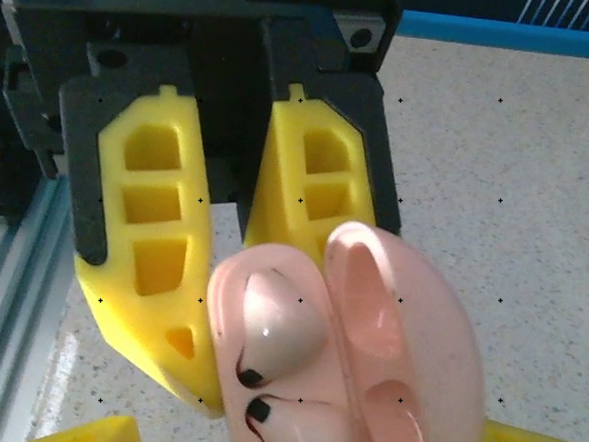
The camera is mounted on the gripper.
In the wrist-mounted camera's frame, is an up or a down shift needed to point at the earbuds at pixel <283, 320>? Up, in the image.
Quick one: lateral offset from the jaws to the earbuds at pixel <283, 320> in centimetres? Maybe 0.1 centimeters to the left.
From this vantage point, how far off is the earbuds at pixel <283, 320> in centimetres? Depth: 7.3 centimeters.
